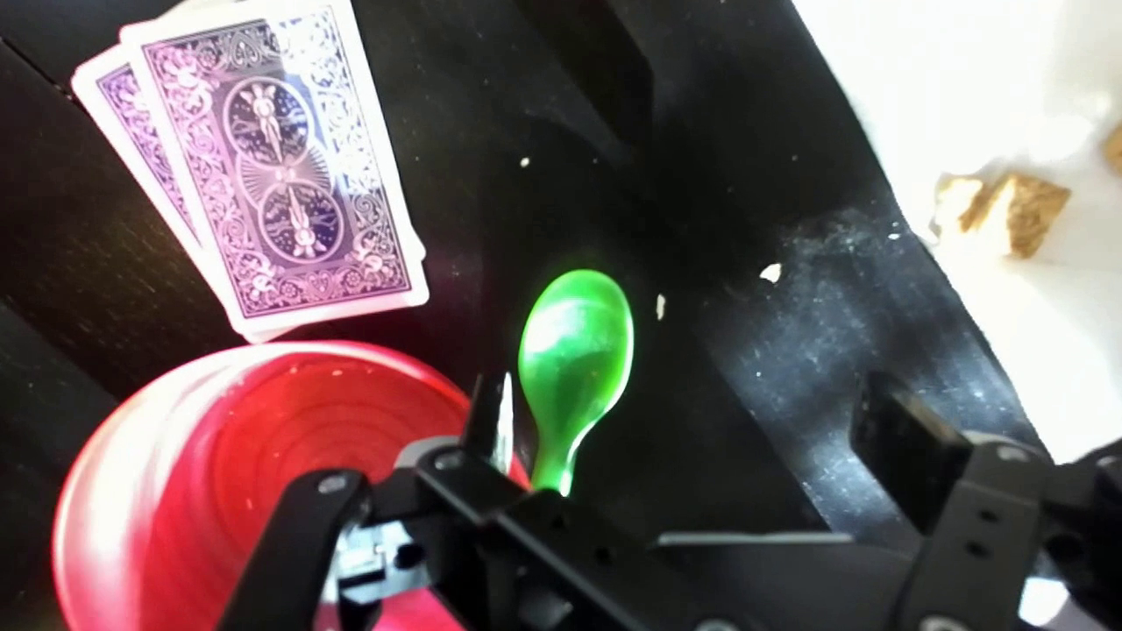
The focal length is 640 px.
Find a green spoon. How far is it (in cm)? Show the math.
Position in the image: (578, 336)
Opposite edges: (518, 369), (621, 391)
Size in pixels = √((621 − 518)² + (391 − 369)²) = 105 px
Physical size ≈ 3.1 cm
Distance = focal length × physical size / size in pixels = 640 × 3.1 / 105 = 18.9 cm
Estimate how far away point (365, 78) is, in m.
0.17
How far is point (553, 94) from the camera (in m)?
0.17
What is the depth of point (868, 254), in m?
0.18
